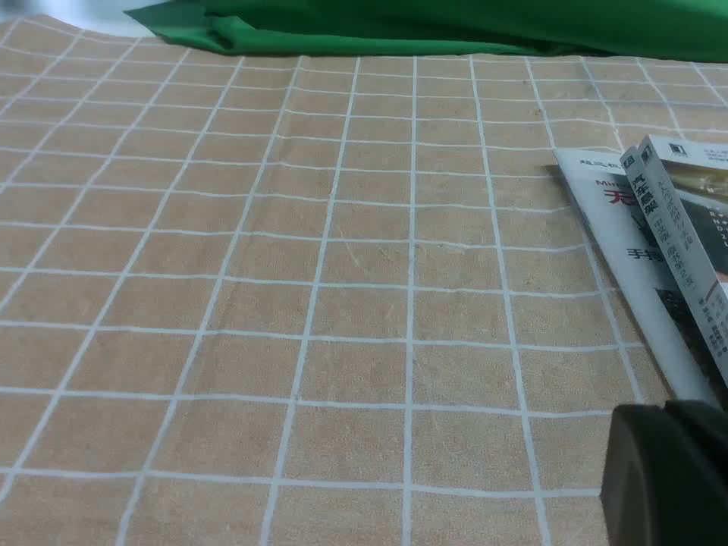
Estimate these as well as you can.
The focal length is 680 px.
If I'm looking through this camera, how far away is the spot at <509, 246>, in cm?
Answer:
40.0
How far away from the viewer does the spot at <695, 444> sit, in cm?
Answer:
9.8
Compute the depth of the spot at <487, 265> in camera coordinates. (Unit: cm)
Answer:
38.5
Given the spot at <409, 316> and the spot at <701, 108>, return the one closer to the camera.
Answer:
spot at <409, 316>
